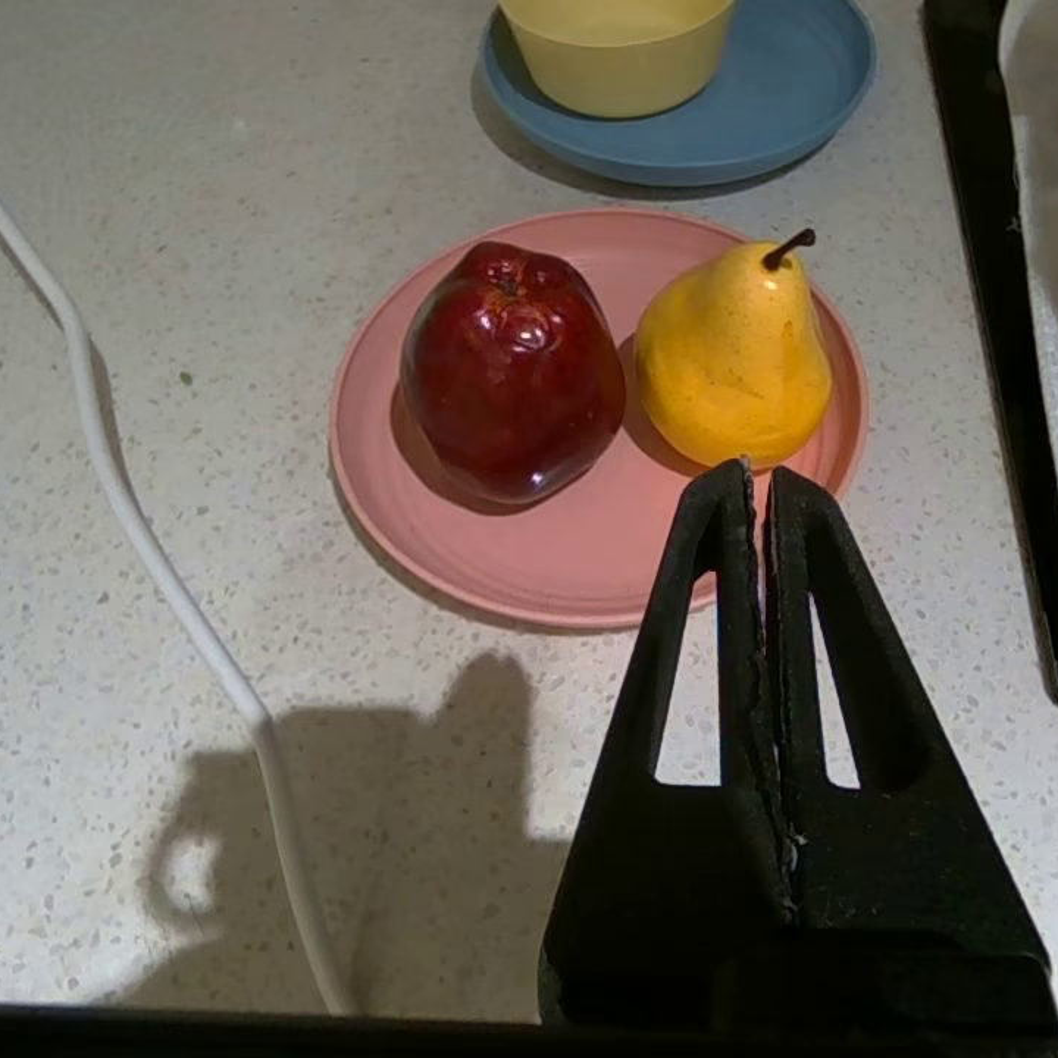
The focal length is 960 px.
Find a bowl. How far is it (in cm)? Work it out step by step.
Location: (622, 56)
Edges: (523, 59), (720, 59)
Size in the image = 720 - 523 = 197 px
Actual size: about 9.4 cm
Distance from the camera = focal length * actual size / size in the image = 960 * 9.4 / 197 = 45.8 cm
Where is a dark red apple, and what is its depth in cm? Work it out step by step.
Location: (510, 350)
Edges: (450, 274), (579, 473)
Size in the image = sqrt((579 - 450)^2 + (473 - 274)^2) = 237 px
Actual size: about 7.3 cm
Distance from the camera = focal length * actual size / size in the image = 960 * 7.3 / 237 = 29.6 cm
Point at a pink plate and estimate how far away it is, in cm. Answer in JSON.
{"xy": [550, 563], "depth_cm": 32.2}
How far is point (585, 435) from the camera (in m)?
0.303
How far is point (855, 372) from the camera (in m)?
0.360
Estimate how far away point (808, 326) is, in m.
0.303
